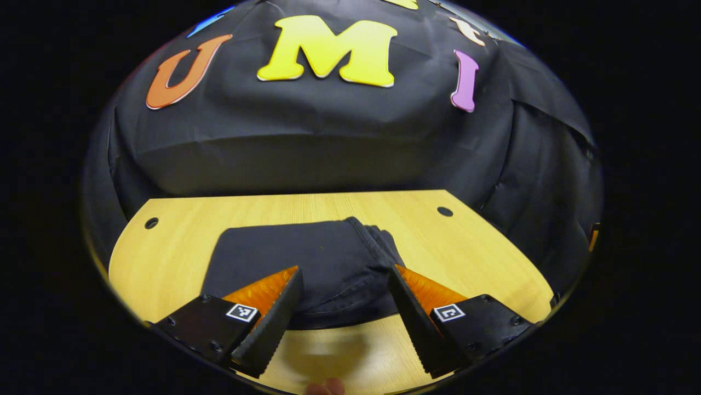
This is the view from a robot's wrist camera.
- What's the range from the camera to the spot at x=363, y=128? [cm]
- 41 cm.
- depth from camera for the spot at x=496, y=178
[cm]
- 70 cm.
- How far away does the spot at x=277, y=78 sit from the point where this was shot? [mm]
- 292 mm.
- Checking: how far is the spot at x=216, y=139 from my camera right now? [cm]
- 32 cm.
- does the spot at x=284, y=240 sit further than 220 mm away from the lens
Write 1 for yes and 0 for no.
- 1
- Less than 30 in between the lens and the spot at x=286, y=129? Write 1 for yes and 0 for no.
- 1
